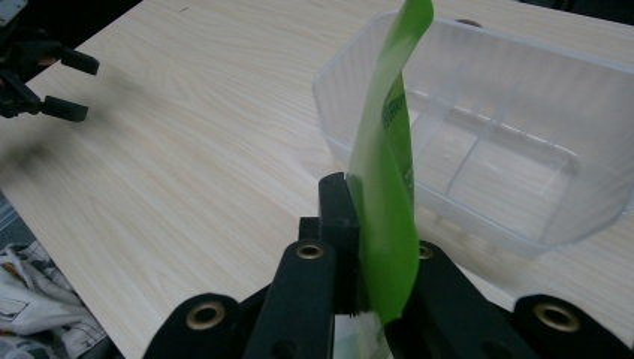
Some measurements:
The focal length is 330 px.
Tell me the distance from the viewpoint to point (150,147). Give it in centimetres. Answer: 41.2 cm
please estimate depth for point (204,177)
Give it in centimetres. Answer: 37.2 cm
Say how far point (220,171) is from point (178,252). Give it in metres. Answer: 0.099 m
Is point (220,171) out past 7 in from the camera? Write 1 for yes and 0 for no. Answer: 1
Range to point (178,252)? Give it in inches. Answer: 12.9 in
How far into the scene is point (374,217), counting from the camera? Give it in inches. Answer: 2.8 in
